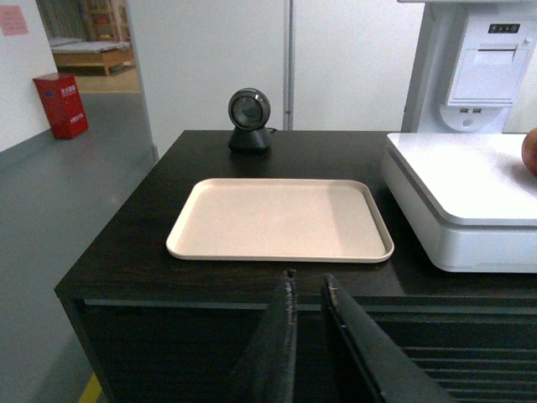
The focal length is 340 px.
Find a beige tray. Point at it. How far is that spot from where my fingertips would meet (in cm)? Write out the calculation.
Where the fingertips would meet: at (304, 286), depth ≈ 10.0 cm
Beige tray: at (294, 220), depth ≈ 51.3 cm
Forward = object depth - fingertip depth = 51.3 - 10.0 = 41.3 cm
Right of the fingertips ≈ 1.9 cm
Down from the fingertips ≈ -0.7 cm
Straight-line distance = √(forward² + right² + down²) = √(41.3² + 1.9² + (-0.7)²) = 41.3 cm
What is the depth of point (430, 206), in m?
0.413
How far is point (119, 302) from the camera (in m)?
0.403
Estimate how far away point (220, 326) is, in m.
0.408
